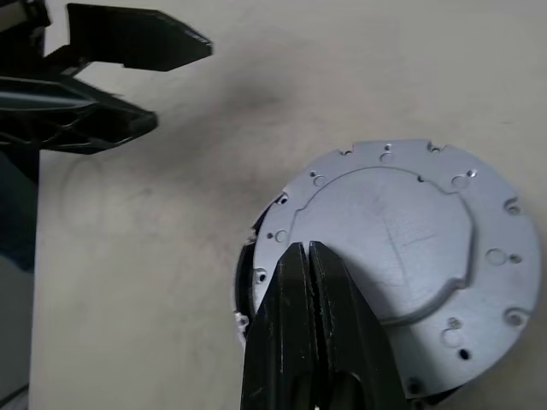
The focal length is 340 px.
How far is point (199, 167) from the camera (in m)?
0.188
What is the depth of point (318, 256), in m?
0.092
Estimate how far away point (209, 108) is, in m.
0.210
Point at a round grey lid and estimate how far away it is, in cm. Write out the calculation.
Pixel: (430, 231)
Edges: (285, 187), (524, 324)
Size in pixels = √((524 − 285)² + (324 − 187)²) = 275 px
Physical size ≈ 7.5 cm
Depth = focal length × physical size ÷ size in pixels = 340 × 7.5 ÷ 275 = 9.3 cm
